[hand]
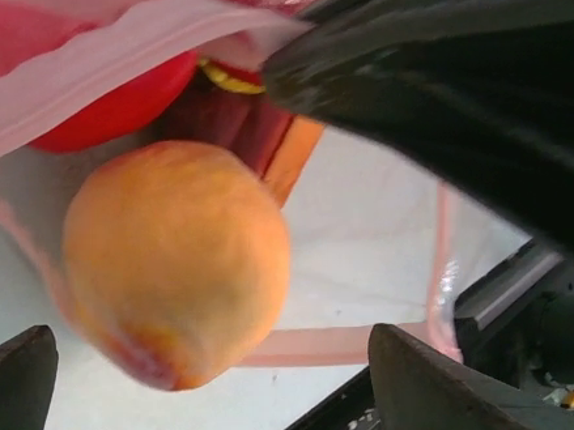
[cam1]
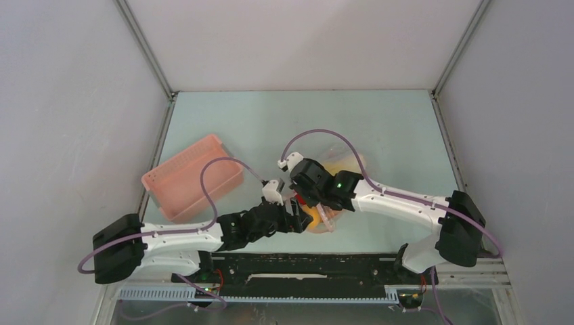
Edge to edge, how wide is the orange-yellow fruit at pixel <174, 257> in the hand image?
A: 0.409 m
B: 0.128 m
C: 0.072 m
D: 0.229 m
C: 0.072 m
